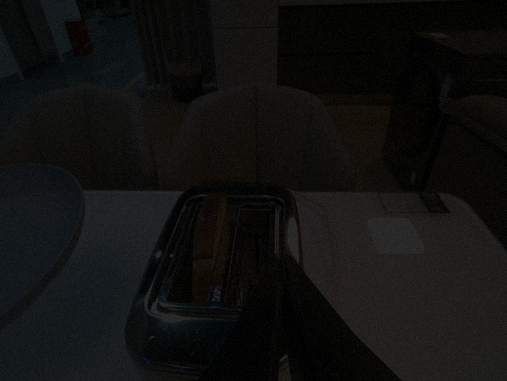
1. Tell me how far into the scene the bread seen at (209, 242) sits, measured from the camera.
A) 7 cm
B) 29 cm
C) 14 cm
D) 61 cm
B) 29 cm
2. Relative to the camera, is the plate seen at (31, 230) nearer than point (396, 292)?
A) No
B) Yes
B) Yes
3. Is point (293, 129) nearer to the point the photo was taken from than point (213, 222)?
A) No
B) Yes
A) No
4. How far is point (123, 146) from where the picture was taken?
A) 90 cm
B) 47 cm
A) 90 cm
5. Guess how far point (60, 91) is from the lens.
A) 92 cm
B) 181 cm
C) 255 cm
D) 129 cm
A) 92 cm
